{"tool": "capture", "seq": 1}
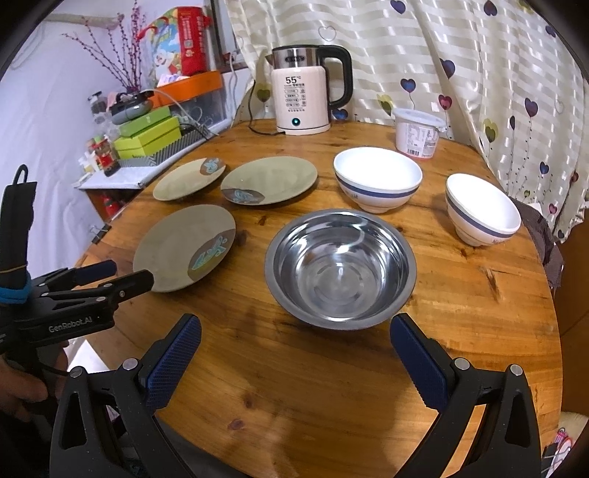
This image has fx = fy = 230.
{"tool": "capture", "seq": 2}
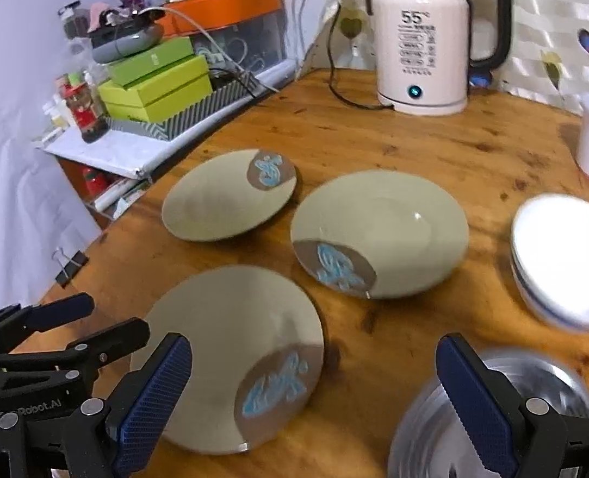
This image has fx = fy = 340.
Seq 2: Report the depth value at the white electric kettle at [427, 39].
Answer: 35cm
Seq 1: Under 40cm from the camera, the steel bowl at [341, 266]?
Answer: Yes
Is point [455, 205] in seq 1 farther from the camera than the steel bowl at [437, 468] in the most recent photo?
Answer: Yes
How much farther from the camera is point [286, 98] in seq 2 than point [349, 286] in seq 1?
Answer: 35cm
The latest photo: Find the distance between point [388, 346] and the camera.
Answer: 22cm
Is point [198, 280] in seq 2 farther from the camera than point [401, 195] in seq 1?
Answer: Yes
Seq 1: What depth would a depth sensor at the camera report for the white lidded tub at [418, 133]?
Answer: 35cm
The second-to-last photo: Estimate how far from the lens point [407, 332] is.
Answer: 9cm
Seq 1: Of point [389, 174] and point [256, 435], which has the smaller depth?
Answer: Point [256, 435]
